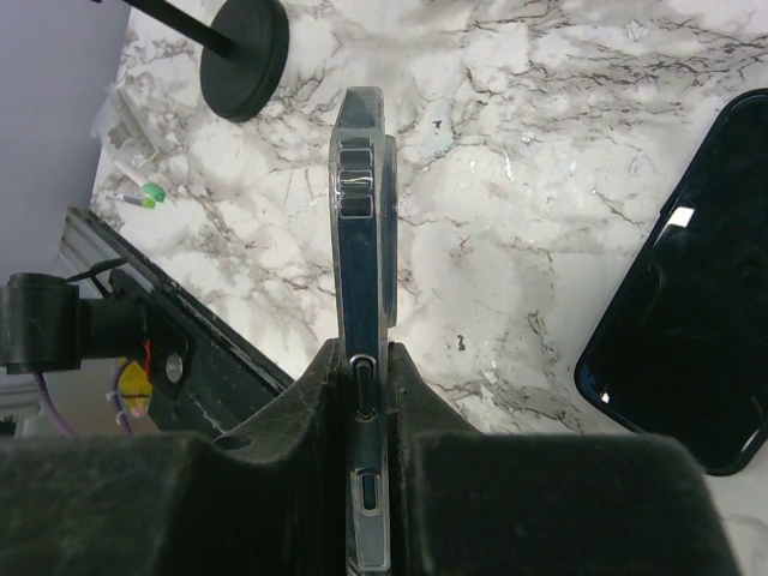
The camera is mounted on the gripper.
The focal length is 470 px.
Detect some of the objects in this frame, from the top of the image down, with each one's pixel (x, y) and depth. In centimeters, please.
black round stand base: [238, 87], 39.9 cm
clear plastic bag: [127, 135], 54.1 cm
green marker: [151, 190], 51.0 cm
green marker: [148, 203], 51.7 cm

